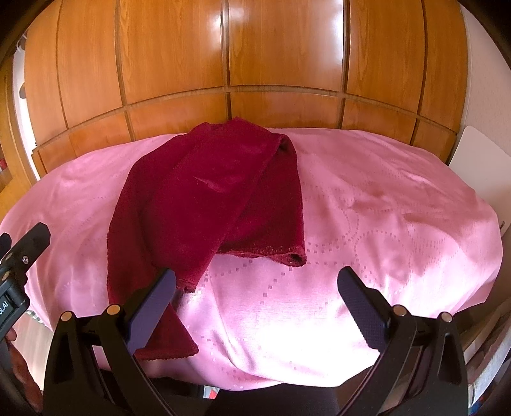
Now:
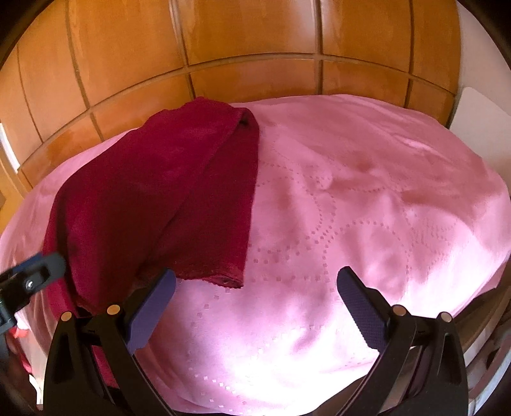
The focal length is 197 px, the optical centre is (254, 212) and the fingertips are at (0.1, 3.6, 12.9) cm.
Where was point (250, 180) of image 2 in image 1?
[298, 192]
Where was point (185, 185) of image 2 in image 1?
[245, 190]
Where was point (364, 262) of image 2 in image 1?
[380, 257]
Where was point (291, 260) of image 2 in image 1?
[333, 251]
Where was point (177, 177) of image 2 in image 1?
[239, 183]
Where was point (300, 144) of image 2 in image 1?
[330, 172]
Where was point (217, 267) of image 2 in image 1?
[291, 247]
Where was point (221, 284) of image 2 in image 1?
[287, 263]
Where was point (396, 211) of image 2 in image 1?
[400, 226]
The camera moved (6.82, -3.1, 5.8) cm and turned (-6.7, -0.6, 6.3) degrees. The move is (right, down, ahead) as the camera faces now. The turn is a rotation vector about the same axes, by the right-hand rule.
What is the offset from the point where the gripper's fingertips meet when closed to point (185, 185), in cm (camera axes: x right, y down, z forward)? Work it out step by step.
Match in image 1: (245, 190)
Lens distortion: small
Without the rotation = (245, 190) rotated by (6.7, 0.6, -6.3) degrees = (243, 167)
Disparity in x = 243 − 185 = 58 px
Pixels from centre = 243 − 254 = -11 px
Depth = (focal length × move right − pixels from centre × move ahead) / disparity = (197 × 6.82 − (-11) × 5.8) / 58 = (1343.54 − (-63.8)) / 58 = 1407.34 / 58 = 24.3 cm
Right of the camera ≈ -9.0 cm
Down from the camera ≈ -3.5 cm
Offset = (right, down, depth) − fingertips = (-9.0, -3.5, 24.3) − (0.1, 3.6, 12.9) = (-9.1, -7.1, 11.4) cm
Between the fingers? no
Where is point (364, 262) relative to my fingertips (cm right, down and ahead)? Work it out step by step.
Match in image 1: (380, 257)
Lens distortion: large, but it has little effect on this depth
Without the rotation = (380, 257) rotated by (6.7, 0.6, -6.3) degrees = (384, 220)
Disparity in y = 220 − 262 = -42 px
Pixels from centre = 220 − 212 = 8 px
Depth = (focal length × move down − pixels from centre × move ahead) / disparity = (197 × (-3.1) − 8 × 5.8) / (-42) = (-610.7 − 46.4) / (-42) = -657.1 / (-42) = 15.6 cm
Right of the camera ≈ 10.1 cm
Down from the camera ≈ 4.6 cm
Offset = (right, down, depth) − fingertips = (10.1, 4.6, 15.6) − (0.1, 3.6, 12.9) = (10.0, 1.0, 2.7) cm
Between the fingers? no
